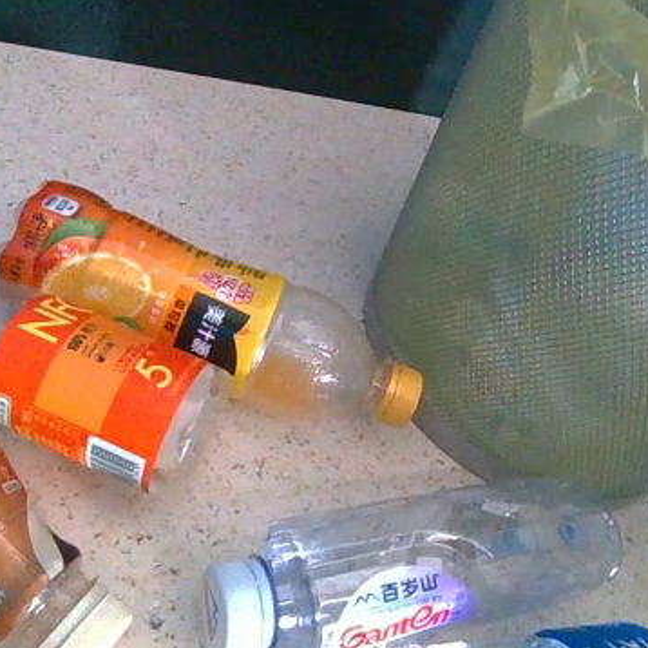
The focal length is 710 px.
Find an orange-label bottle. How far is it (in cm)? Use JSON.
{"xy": [75, 381], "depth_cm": 26.7}
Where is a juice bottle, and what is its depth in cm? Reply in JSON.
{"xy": [299, 357], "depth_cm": 32.2}
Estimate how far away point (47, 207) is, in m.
0.315
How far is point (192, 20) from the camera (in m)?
0.538
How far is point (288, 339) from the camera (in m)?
0.321
